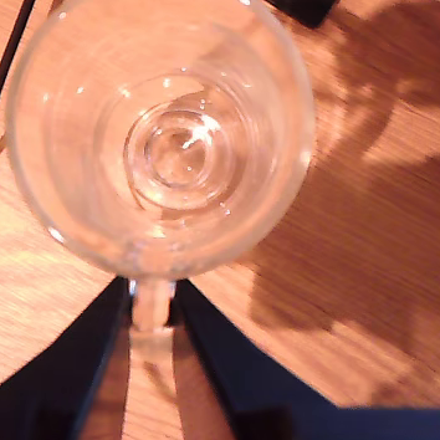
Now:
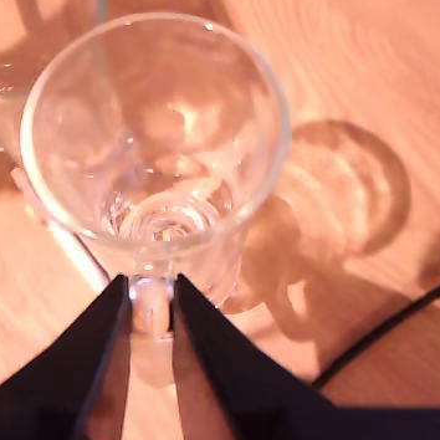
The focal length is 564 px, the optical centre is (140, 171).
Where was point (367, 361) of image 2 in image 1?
out of view
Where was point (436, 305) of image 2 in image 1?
out of view
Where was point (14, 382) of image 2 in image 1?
on the gripper
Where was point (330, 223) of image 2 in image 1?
out of view
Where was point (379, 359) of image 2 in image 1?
out of view
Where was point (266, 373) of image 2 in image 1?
on the gripper
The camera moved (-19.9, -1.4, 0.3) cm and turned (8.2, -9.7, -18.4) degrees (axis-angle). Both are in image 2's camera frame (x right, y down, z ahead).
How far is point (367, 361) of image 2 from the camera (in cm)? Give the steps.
In image 1: out of view, so can't triangulate
Depth by eye ≈ 24.7 cm
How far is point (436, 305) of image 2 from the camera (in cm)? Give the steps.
In image 1: out of view, so can't triangulate
Depth by eye ≈ 24.5 cm
